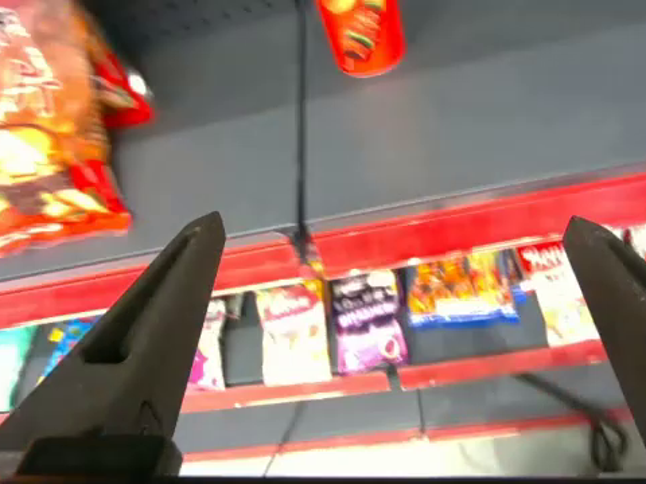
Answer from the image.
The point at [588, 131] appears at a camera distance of 11.9 in.
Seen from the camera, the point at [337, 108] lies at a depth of 15.5 in.
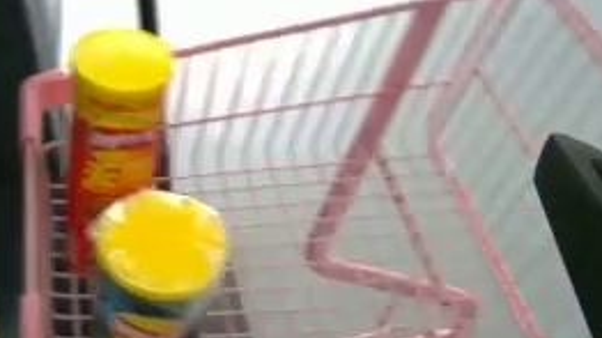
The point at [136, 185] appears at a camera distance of 21.8 in.
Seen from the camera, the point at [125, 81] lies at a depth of 19.2 in.
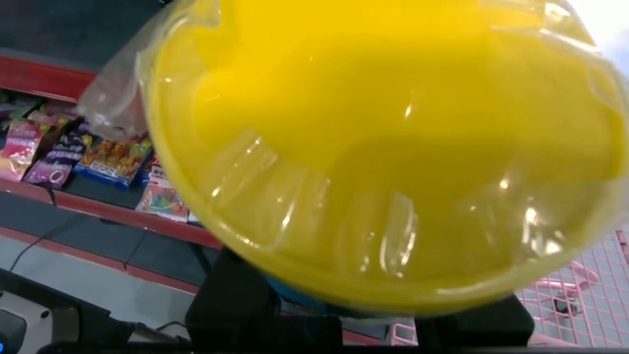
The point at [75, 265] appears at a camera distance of 45.9 in.
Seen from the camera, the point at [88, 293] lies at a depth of 44.1 in.
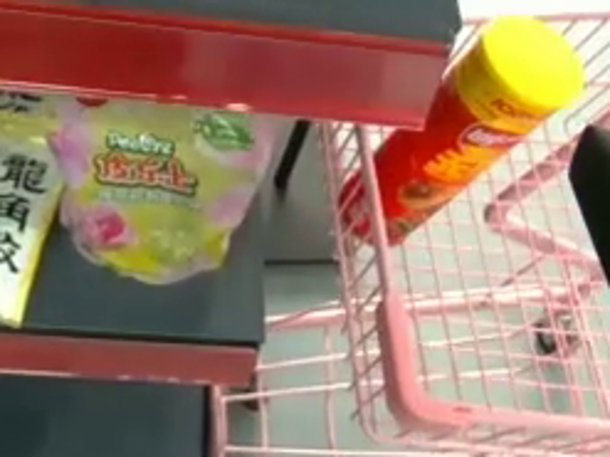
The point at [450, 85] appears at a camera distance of 21.3 in.
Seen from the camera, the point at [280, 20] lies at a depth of 12.8 in.
